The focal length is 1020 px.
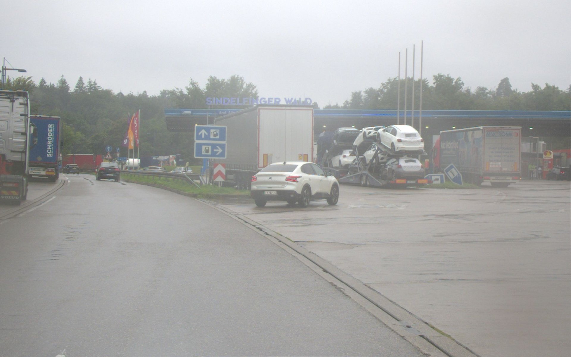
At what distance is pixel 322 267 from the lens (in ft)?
49.2

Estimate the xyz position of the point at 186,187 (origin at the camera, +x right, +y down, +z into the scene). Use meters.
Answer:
(-4.50, 0.60, 47.42)

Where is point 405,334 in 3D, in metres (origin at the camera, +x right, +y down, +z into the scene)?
(1.10, 1.43, 9.16)

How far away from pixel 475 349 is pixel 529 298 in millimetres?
3223

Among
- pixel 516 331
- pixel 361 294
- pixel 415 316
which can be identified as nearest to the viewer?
pixel 516 331

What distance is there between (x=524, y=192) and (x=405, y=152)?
40.5ft

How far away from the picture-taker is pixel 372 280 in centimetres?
1348

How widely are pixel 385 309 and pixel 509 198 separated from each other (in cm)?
5735

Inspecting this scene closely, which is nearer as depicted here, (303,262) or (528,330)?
(528,330)

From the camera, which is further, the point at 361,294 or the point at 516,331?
the point at 361,294

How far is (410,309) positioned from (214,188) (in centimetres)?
3368

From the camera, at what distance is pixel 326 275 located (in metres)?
13.8

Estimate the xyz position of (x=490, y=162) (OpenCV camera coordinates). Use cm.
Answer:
(1348, -78, 6636)

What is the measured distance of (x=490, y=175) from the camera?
207 ft

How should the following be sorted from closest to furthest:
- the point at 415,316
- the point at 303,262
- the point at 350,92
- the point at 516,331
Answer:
the point at 516,331 → the point at 415,316 → the point at 303,262 → the point at 350,92

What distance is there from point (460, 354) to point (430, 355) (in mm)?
357

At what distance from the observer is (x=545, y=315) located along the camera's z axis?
10357mm

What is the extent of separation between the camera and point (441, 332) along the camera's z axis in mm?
9326

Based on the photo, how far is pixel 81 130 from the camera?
62296 millimetres

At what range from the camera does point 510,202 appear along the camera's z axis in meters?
66.6

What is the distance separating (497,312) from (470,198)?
175ft

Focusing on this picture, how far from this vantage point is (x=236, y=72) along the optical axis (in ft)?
156

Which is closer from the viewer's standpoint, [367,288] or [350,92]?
[367,288]
